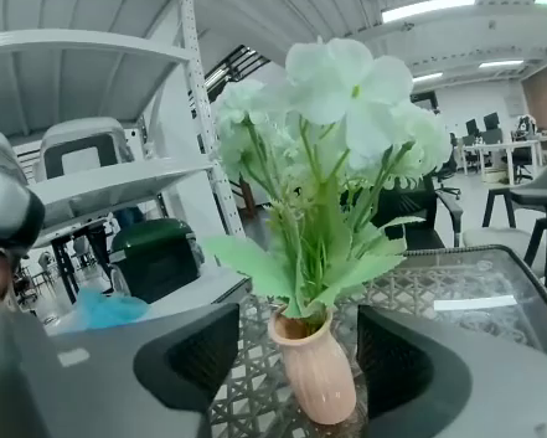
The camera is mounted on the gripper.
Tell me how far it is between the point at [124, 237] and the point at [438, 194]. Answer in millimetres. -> Approximately 1276 millimetres
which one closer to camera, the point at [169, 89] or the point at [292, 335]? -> The point at [292, 335]
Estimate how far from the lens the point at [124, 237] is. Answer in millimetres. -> Approximately 538 millimetres
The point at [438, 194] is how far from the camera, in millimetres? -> Approximately 678 millimetres
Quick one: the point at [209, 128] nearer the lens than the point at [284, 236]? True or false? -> False
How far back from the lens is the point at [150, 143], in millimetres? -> Approximately 687 millimetres
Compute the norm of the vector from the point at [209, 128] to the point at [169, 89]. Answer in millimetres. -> Approximately 654 millimetres
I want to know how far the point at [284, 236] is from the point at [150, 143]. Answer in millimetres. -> Approximately 831 millimetres
